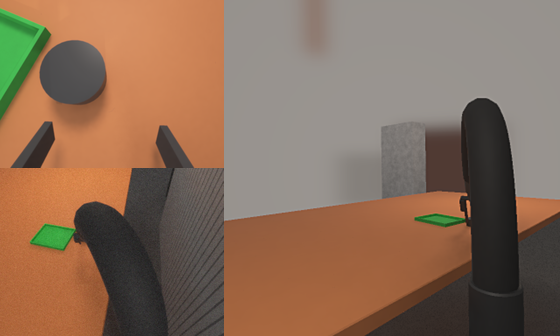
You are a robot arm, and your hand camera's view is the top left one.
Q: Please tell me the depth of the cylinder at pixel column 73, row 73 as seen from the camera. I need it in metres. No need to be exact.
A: around 0.10 m
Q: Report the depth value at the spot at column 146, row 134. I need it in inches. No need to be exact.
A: around 5 in
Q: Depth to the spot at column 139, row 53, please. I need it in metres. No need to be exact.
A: around 0.14 m
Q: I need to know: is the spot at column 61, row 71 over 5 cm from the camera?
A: yes
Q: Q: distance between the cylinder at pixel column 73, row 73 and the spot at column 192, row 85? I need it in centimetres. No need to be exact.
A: around 12 cm
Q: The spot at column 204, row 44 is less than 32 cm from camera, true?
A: yes
